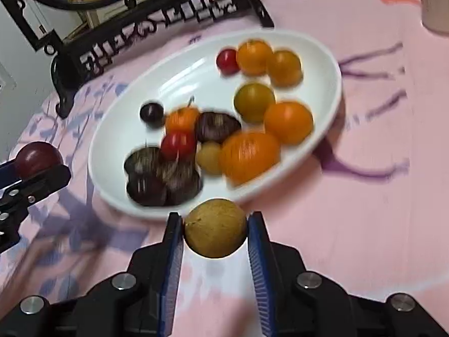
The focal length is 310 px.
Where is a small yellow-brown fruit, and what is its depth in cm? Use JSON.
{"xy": [215, 227], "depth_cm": 11.6}
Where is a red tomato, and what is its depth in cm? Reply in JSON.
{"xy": [178, 144], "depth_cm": 25.7}
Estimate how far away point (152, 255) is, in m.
0.094
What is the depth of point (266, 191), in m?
0.235
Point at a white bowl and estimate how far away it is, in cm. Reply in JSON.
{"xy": [186, 73], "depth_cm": 38.5}
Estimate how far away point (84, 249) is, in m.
0.262
